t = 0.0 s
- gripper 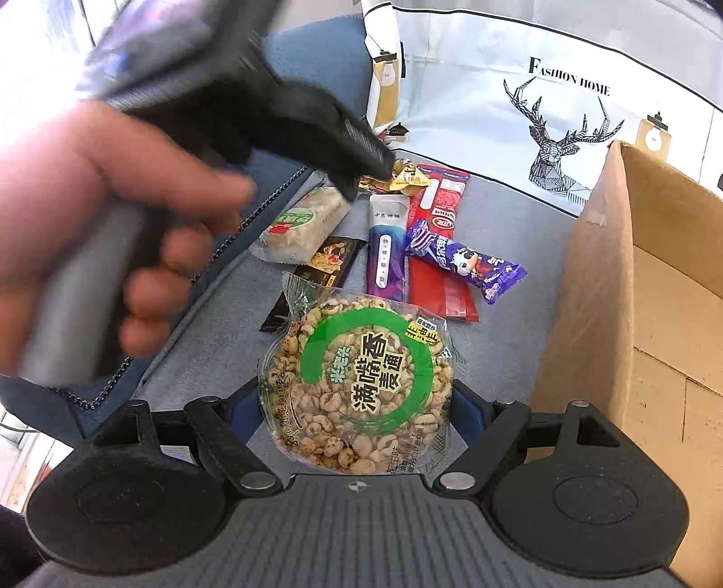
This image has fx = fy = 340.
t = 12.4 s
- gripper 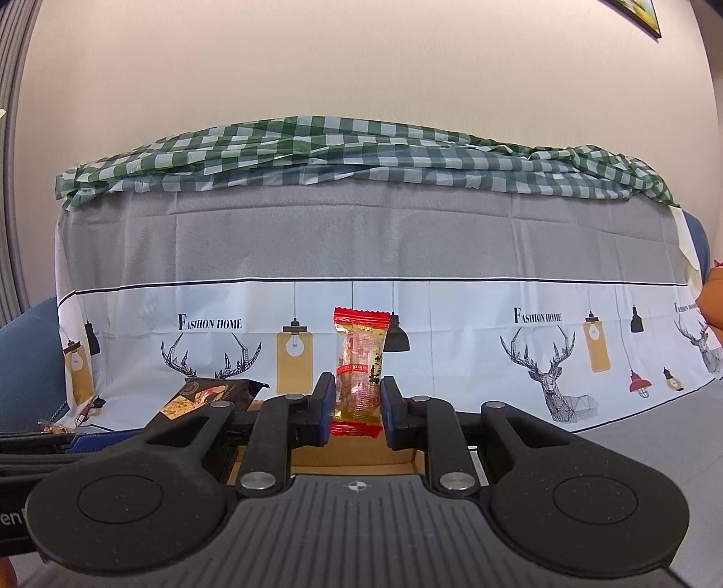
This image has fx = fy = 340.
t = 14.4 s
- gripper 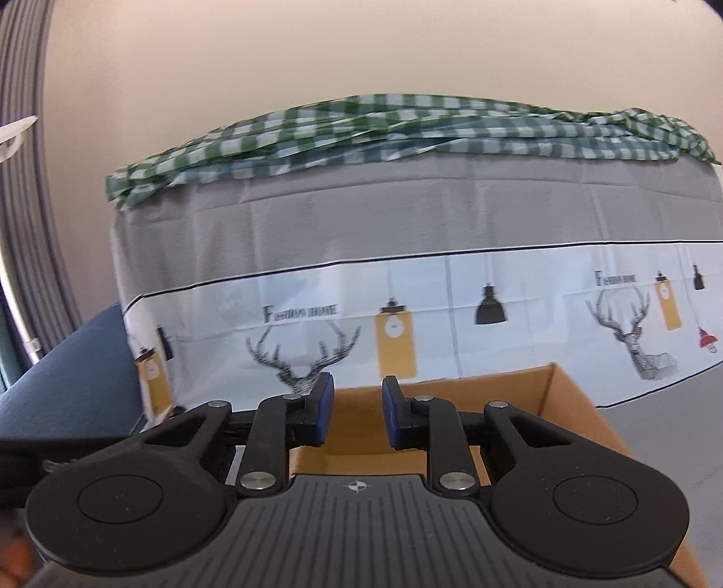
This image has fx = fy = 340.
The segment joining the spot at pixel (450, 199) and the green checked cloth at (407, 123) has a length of 150 millimeters.
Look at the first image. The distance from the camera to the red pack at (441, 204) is 331 millimeters.
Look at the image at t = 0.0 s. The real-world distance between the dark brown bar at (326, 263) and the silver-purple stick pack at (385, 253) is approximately 52 millimeters.
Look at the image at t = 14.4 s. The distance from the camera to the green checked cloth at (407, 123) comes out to 508 millimeters.
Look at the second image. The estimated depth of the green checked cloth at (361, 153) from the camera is 550 millimeters.
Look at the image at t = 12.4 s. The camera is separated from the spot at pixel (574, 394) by 535 millimeters.
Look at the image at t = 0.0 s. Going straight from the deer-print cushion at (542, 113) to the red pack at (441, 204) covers 243 millimeters.
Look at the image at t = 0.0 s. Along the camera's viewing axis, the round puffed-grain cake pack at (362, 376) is 117 millimeters out.
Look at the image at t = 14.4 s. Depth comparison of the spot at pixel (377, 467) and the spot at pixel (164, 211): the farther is the spot at pixel (164, 211).
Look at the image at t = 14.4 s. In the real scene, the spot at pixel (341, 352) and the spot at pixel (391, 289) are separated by 131 millimeters, point to point.
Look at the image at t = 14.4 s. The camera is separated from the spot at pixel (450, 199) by 533 millimeters.
